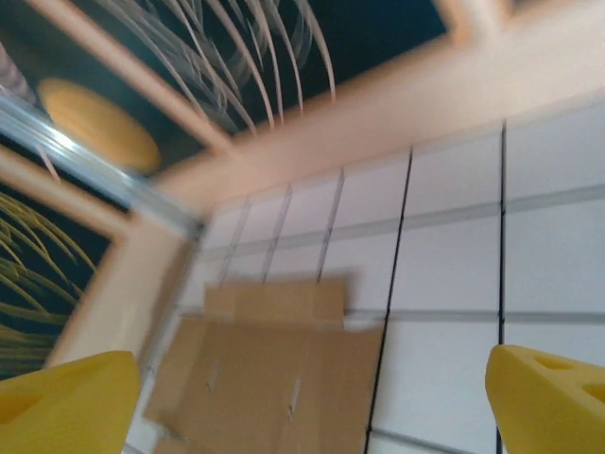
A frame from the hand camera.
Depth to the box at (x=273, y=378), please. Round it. 16 inches
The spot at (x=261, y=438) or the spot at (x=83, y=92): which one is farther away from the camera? the spot at (x=83, y=92)
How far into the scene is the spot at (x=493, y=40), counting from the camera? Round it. 12 inches
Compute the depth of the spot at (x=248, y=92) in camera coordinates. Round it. 17 inches
